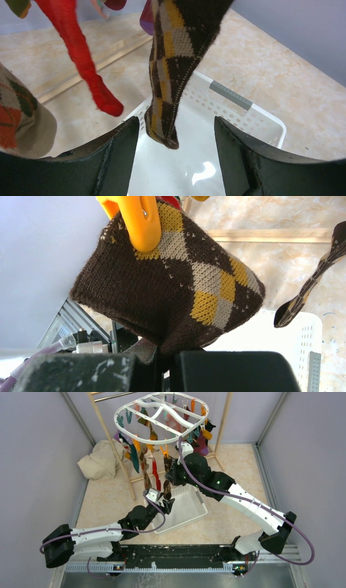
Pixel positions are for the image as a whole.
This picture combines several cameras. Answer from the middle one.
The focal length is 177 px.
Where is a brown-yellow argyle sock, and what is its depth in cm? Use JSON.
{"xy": [183, 290], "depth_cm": 8.3}
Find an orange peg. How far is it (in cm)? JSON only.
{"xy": [136, 220], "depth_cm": 7.0}
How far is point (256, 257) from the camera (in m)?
0.444
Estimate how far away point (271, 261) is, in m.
0.426
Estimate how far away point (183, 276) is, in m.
0.082
